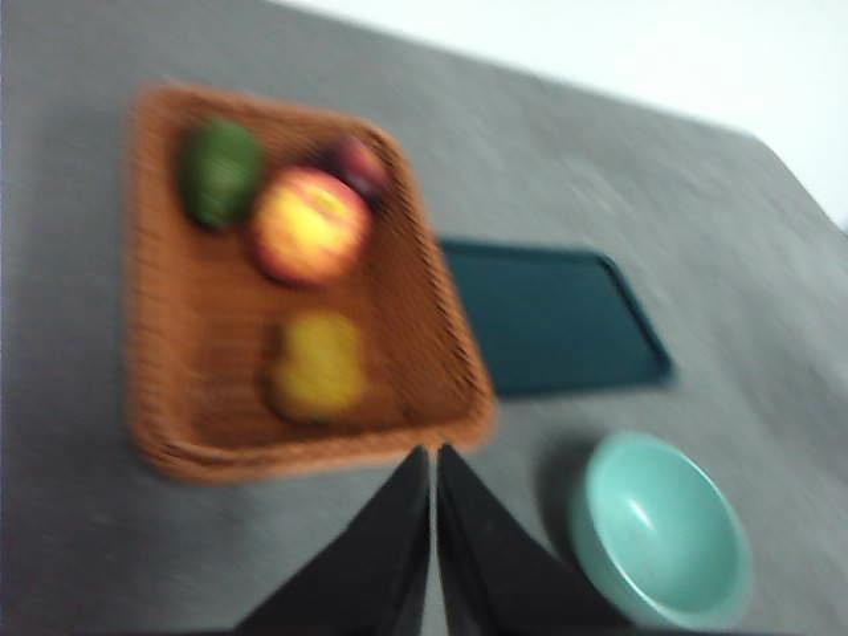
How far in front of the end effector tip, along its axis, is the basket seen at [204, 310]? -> around 25.1 cm
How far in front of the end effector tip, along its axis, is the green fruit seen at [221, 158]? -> around 29.6 cm
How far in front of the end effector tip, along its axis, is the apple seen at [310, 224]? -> around 26.5 cm
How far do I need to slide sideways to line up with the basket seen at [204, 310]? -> left 14.5 cm
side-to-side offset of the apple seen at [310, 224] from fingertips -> left 7.8 cm
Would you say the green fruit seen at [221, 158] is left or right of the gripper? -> left
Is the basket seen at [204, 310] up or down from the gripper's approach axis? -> down
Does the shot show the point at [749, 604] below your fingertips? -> yes
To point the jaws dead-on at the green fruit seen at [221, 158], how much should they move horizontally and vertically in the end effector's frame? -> left 13.8 cm, up 3.2 cm
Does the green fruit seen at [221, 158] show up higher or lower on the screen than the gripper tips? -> higher
